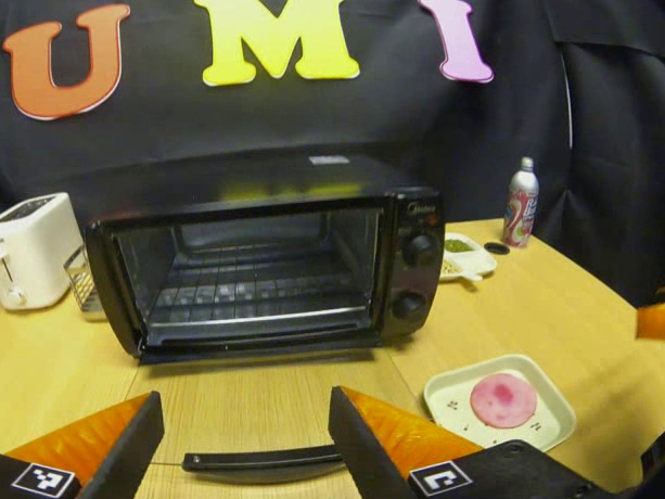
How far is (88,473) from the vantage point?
5.9 cm

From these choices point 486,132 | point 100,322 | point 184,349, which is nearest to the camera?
point 184,349

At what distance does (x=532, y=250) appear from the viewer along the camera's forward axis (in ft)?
1.897

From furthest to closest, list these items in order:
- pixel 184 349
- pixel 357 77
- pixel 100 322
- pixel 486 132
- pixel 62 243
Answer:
pixel 486 132 → pixel 357 77 → pixel 62 243 → pixel 100 322 → pixel 184 349

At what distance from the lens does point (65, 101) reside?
1.541 ft

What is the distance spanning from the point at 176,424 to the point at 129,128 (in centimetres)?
58.9

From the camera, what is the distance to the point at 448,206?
0.824m

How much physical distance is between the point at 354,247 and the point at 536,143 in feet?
2.347

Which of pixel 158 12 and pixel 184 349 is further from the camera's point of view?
pixel 158 12

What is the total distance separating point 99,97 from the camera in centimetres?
49.4

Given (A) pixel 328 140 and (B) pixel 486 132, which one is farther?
(B) pixel 486 132

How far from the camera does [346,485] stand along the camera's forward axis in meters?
0.203

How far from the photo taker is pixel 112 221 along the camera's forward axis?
0.237 m

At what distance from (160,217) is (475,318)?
1.218 feet

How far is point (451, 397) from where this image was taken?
11.18 inches

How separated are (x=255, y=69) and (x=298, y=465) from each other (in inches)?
27.37

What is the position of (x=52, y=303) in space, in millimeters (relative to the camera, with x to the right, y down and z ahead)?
(-397, 90, 374)

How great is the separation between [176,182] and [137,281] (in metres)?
0.135

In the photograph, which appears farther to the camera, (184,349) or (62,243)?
(62,243)

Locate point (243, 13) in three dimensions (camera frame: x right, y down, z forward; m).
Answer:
(-0.139, -0.538, 0.526)

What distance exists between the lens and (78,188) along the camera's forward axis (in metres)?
0.542

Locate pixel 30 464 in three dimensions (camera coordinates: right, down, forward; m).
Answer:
(-0.075, 0.068, 0.048)

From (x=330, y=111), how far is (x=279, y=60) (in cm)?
15.6
